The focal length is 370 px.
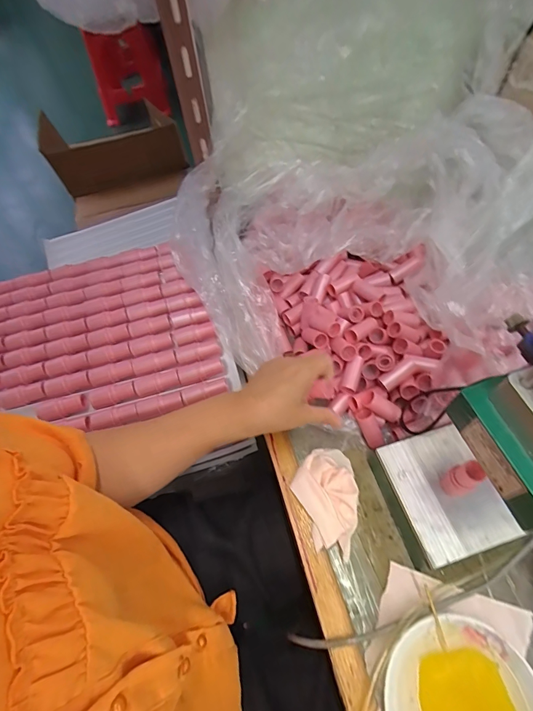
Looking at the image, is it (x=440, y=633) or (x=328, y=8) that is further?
(x=328, y=8)

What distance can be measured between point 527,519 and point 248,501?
363 mm

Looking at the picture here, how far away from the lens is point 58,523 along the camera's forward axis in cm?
23.4

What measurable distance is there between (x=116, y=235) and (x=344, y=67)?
75.1 cm

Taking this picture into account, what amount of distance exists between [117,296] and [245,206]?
0.23 metres

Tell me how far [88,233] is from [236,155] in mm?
663

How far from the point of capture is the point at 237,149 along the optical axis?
537mm

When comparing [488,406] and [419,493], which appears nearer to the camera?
[488,406]

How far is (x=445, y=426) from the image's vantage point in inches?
16.52

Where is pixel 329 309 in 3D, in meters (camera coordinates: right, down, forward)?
(0.090, -0.066, 0.527)

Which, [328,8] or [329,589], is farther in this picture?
[328,8]

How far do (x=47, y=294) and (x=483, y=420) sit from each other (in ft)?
1.91

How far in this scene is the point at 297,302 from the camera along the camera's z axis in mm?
563

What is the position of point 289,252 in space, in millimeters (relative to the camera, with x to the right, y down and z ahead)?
(33, -149, 531)

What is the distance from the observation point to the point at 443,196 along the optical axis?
1.623 feet

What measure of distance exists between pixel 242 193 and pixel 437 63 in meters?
0.33

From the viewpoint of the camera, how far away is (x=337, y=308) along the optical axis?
1.732 ft

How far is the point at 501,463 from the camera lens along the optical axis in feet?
0.77

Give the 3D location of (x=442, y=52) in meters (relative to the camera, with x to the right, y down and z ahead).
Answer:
(0.248, -0.425, 0.517)

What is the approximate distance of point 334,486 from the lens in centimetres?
41.9

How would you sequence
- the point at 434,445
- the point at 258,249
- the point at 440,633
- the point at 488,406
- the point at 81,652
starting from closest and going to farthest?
the point at 81,652, the point at 488,406, the point at 440,633, the point at 434,445, the point at 258,249

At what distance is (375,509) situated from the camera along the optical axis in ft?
1.39

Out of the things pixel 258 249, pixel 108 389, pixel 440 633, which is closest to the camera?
pixel 440 633
